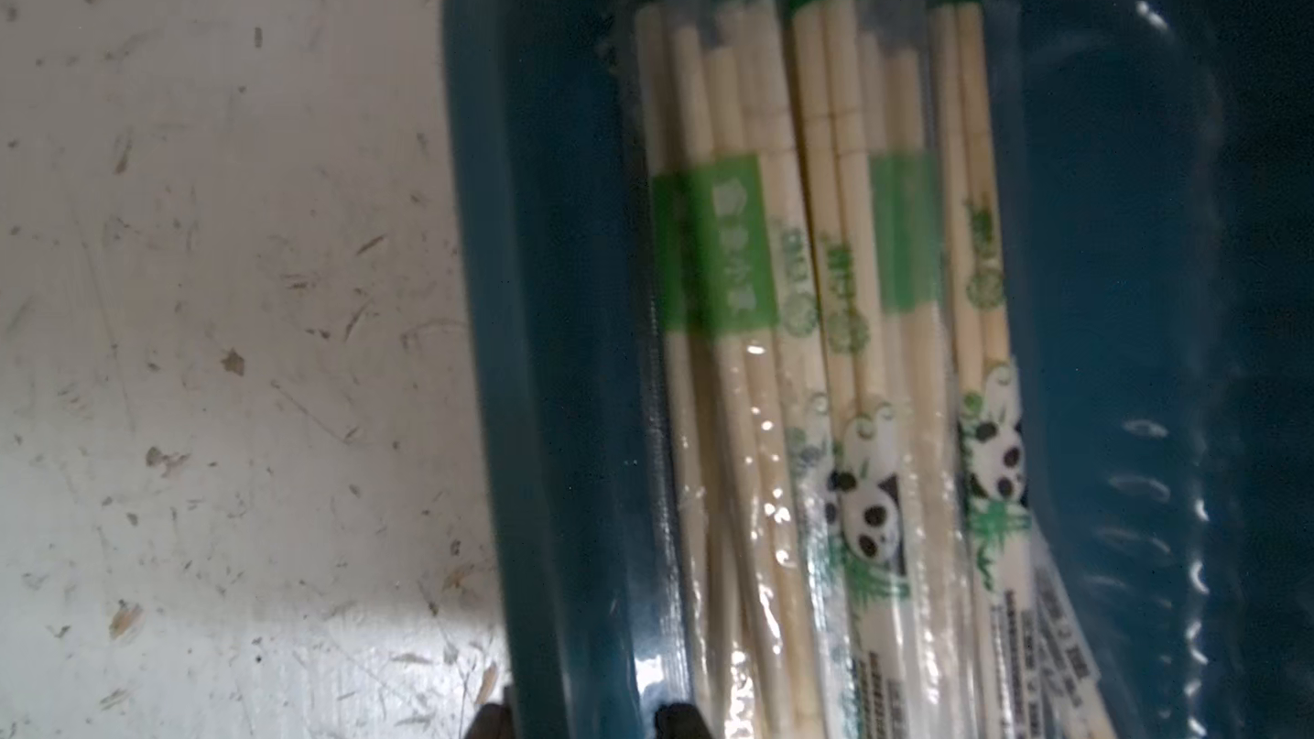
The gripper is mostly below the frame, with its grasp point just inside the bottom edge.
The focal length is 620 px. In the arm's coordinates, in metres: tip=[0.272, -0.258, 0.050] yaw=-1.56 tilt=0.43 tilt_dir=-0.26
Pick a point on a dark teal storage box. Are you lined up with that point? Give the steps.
Dark teal storage box: at (1236, 222)
Going straight down, the gripper lands at: (570, 621)
Error right in the image: about 0.142 m
Error up in the image: about 0.079 m
Image right, in the arm's axes = (cos(yaw), sin(yaw)) = (cos(-1.56), sin(-1.56)) = (0.011, -1.000)
Image up, in the arm's axes = (-sin(yaw), cos(yaw)) = (1.000, 0.011)
Move = error right * image right + error up * image up = 0.142 * (0.011, -1.000) + 0.079 * (1.000, 0.011) = (0.081, -0.141) m
New position = tip + move = (0.272, -0.258) + (0.081, -0.141) = (0.353, -0.399) m
Length of the move = sqrt(0.081^2 + (-0.141)^2) = 0.163 m
Lined up (within 0.02 m)? 0.163 >= 0.02, so no
